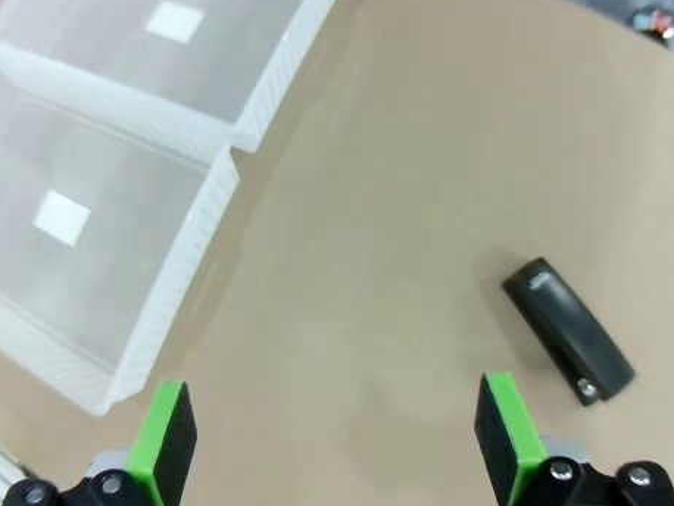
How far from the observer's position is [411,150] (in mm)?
417

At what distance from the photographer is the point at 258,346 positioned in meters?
0.400

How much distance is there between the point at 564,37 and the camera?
0.424 m

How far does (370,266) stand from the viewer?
0.404m

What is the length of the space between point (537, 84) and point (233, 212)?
27.7 centimetres

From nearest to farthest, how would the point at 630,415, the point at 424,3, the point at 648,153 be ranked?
the point at 630,415 < the point at 648,153 < the point at 424,3

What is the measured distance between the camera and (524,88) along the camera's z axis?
16.48 inches

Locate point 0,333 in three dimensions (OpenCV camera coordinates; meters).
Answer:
(-0.261, 0.064, 0.357)

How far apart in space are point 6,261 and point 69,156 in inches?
4.48

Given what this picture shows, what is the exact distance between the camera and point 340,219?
0.412m

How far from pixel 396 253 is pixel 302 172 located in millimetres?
98

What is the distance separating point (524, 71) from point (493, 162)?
9.1 centimetres

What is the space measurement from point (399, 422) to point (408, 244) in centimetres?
13.4

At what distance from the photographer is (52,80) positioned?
1.312 ft

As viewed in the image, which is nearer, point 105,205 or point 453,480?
point 453,480

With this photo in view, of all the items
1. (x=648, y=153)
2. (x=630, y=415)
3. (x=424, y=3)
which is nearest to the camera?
(x=630, y=415)

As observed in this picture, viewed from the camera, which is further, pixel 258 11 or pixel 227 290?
pixel 258 11

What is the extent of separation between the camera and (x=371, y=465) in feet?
1.243

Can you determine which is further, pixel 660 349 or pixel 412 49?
pixel 412 49

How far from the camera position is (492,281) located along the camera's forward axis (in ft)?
1.297

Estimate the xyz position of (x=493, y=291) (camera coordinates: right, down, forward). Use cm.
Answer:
(11.9, 3.0, 39.4)

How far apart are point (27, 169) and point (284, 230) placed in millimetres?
258

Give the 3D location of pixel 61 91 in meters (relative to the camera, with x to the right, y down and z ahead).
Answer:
(-0.245, -0.142, 0.417)
